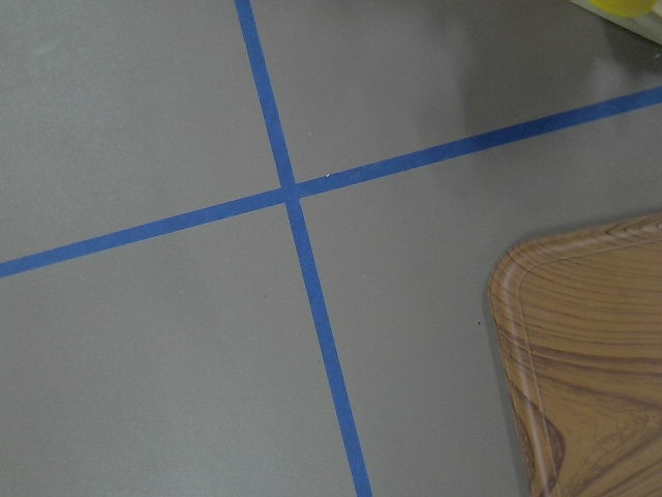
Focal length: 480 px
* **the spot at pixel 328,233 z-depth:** 31.5 centimetres
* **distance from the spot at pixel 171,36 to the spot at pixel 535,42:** 23.9 centimetres
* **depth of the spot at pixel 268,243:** 32.0 centimetres
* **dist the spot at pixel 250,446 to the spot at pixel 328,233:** 15.4 centimetres
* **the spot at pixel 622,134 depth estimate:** 29.4 centimetres
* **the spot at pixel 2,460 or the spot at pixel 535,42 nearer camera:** the spot at pixel 535,42
